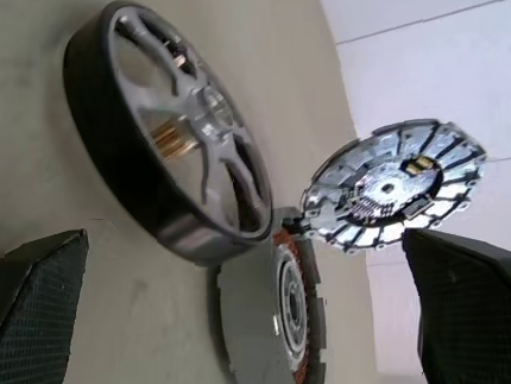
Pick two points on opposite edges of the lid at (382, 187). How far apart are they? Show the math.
Real span ~ 9.0 cm
Edges: (301, 219), (483, 148)
Apparent span = sqrt((483 - 301)**2 + (219 - 148)**2) = 195 px
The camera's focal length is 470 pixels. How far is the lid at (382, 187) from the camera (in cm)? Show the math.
Depth = focal length * real span / apparent span = 470 * 9.0 / 195 = 21.7 cm
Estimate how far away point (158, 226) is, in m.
0.131
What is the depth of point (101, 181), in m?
0.133
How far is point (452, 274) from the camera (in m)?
0.083
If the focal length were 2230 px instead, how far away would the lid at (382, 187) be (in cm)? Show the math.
Depth = focal length * real span / apparent span = 2230 * 9.0 / 195 = 102.9 cm
